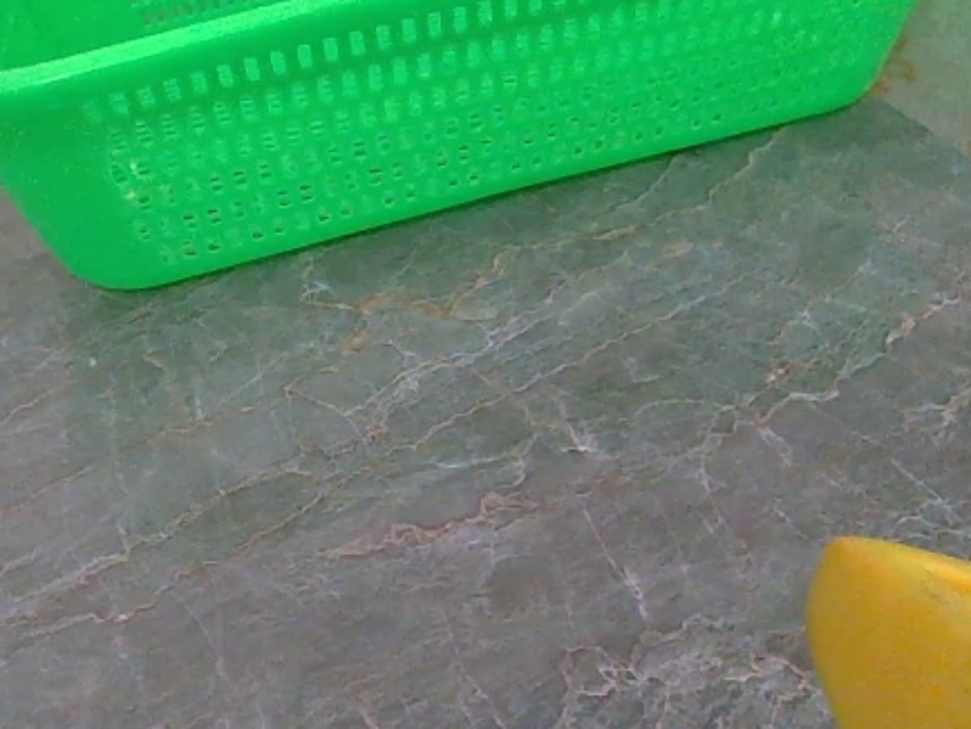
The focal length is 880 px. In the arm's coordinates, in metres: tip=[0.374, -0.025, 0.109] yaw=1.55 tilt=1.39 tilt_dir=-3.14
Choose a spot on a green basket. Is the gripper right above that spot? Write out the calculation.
Green basket: pixel (242, 34)
Where the gripper would land: below the image
Gap right in the image ~ -0.030 m
Gap up in the image ~ 0.146 m
Image right, in the arm's axes = (cos(yaw), sin(yaw)) = (cos(1.55), sin(1.55)) = (0.021, 1.000)
Image up, in the arm's axes = (-sin(yaw), cos(yaw)) = (-1.000, 0.021)
Move = gap right * image right + gap up * image up = -0.030 * (0.021, 1.000) + 0.146 * (-1.000, 0.021) = (-0.147, -0.027) m
New position = tip + move = (0.374, -0.025) + (-0.147, -0.027) = (0.227, -0.052) m
Length of the move = sqrt((-0.147)**2 + (-0.027)**2) = 0.149 m
Lined up (within 0.02 m)? 0.149 >= 0.02, so no
